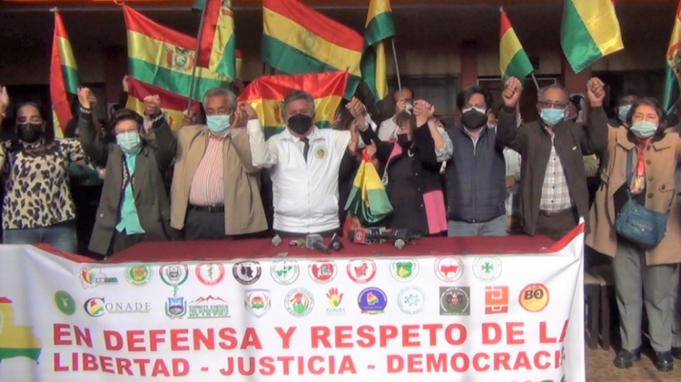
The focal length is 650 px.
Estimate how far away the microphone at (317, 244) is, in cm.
360.5
